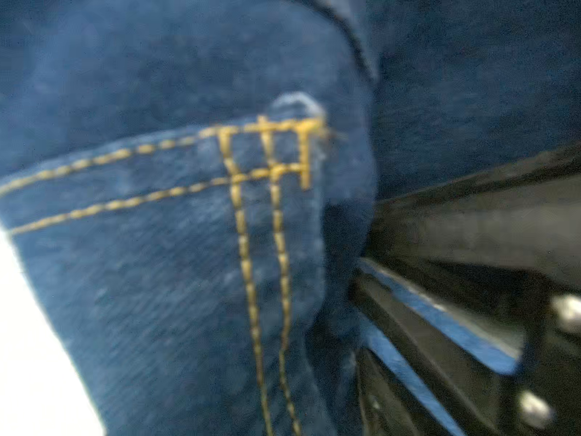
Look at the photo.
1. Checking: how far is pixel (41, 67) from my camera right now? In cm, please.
4.2
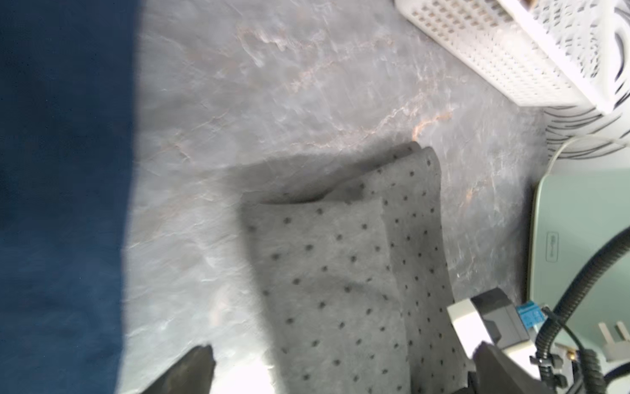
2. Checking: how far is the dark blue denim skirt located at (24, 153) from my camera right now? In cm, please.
14.9
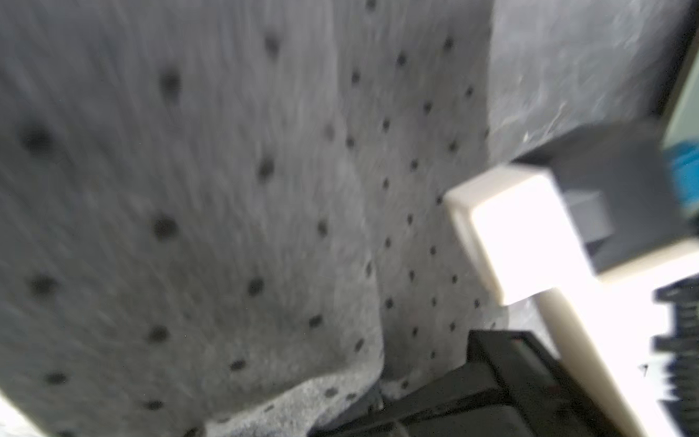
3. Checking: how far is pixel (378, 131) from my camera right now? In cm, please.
14.5
